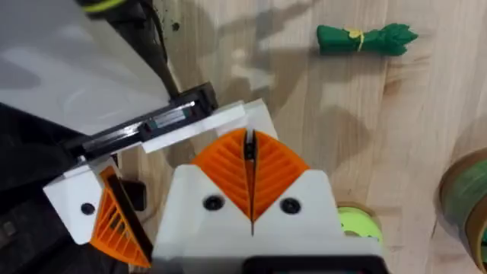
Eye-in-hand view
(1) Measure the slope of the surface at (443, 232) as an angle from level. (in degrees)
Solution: 0°.
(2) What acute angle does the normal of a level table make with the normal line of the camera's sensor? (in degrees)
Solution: 18°.
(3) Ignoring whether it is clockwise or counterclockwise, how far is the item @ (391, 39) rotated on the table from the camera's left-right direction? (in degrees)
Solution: 0°.
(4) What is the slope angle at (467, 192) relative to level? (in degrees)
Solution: 84°.
